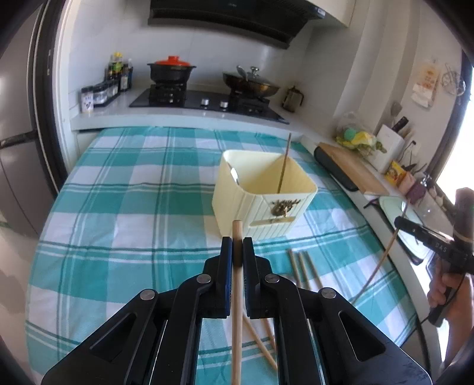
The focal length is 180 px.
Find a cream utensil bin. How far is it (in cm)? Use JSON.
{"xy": [249, 201], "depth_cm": 26.3}
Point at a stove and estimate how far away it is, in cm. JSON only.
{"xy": [160, 95], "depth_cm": 71.7}
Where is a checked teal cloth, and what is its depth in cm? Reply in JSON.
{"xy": [132, 224], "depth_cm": 30.4}
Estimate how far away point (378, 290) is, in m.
0.299
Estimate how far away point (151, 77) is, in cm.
67.8
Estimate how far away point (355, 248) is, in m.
0.394
